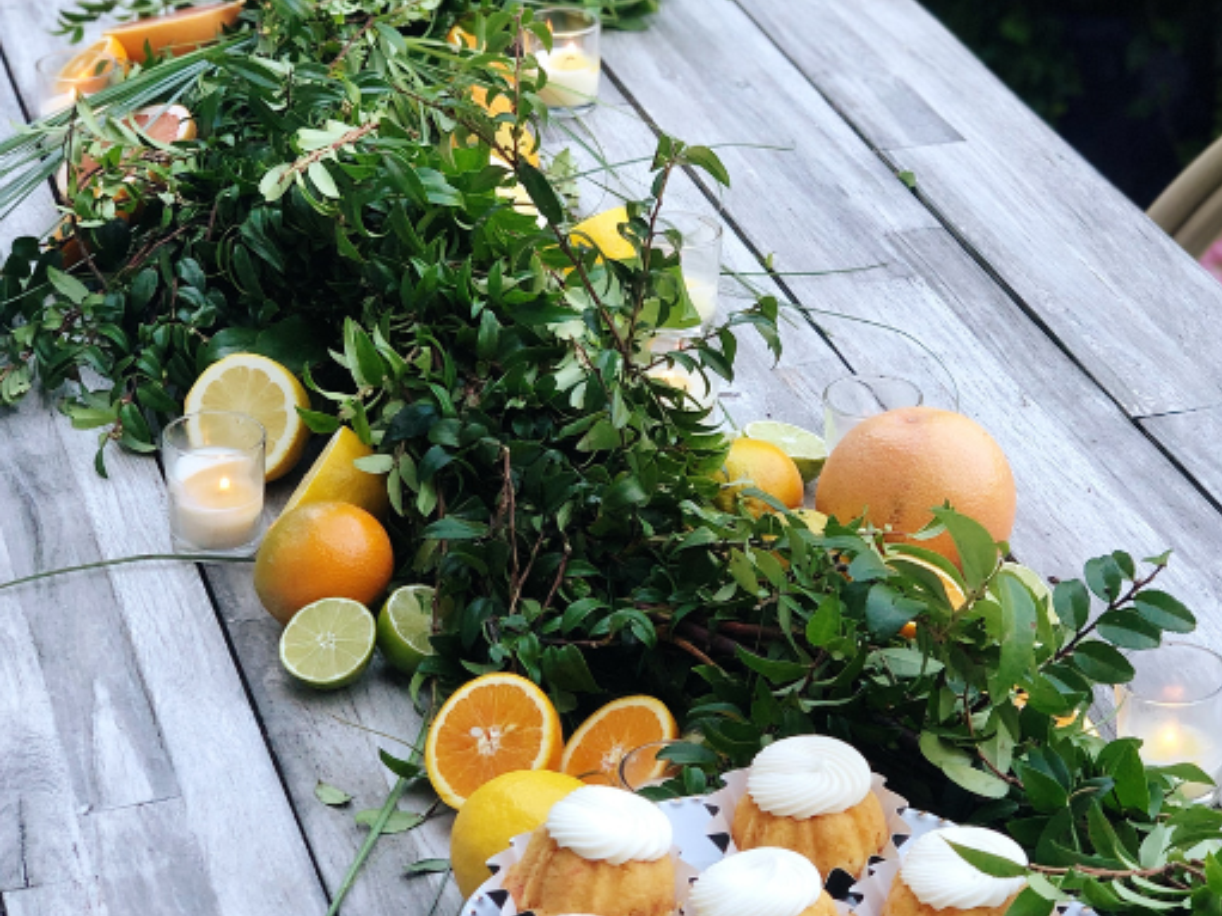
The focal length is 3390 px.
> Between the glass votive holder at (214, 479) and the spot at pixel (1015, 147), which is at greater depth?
the spot at pixel (1015, 147)
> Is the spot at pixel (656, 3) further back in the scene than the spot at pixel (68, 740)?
yes
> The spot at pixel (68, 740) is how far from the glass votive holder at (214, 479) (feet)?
0.6 feet
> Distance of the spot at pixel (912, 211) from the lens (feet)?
6.6 feet
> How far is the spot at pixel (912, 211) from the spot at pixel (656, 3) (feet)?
1.1 feet
